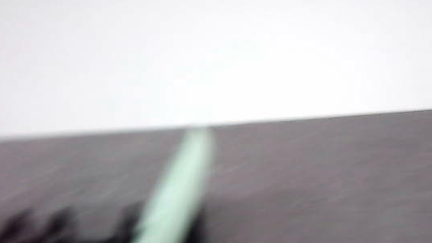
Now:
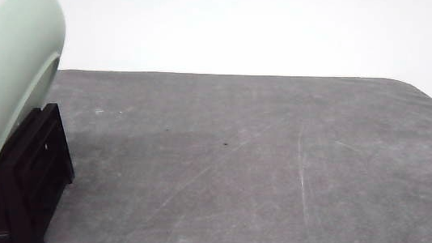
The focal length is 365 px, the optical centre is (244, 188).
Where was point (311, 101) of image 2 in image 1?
[398, 145]
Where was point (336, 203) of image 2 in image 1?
out of view
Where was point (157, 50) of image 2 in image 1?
[255, 104]
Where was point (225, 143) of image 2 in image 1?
[318, 200]
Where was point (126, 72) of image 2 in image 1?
[230, 124]
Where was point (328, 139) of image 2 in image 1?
[414, 191]
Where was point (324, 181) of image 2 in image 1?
[409, 240]
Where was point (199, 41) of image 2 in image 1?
[291, 93]
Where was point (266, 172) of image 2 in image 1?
[356, 231]
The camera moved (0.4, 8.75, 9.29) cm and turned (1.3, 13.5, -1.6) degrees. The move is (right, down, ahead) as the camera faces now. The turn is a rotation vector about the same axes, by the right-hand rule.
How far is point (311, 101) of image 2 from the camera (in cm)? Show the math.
Same point in image 1: (398, 145)
Lens distortion: small
Without the rotation = (398, 145) rotated by (-1.3, -13.5, 1.6) degrees = (305, 159)
Parallax in y = 159 - 101 = 58 px
Pixels from centre = 159 - 188 = -29 px
Depth = (focal length · move down - pixels from centre · move ahead) / parallax = (365 · 8.75 - (-29) · 9.29) / 58 = (3193.75 - (-269.41)) / 58 = 3463.16 / 58 = 59.7 cm
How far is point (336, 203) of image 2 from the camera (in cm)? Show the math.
Same point in image 1: out of view, so can't triangulate
Estimated depth ≈ 36.5 cm
